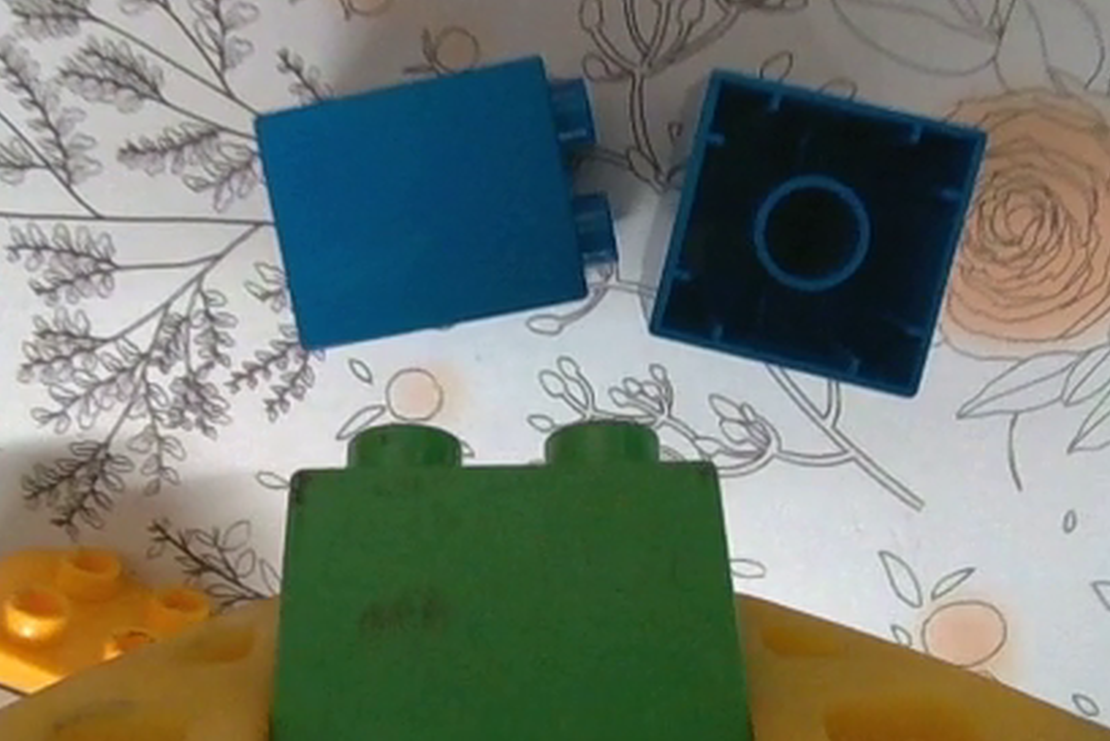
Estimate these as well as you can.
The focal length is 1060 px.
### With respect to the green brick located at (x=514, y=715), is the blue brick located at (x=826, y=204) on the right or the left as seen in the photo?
Right.

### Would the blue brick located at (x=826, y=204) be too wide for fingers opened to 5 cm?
No.

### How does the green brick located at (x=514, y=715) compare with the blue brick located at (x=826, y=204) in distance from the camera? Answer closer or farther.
Closer.

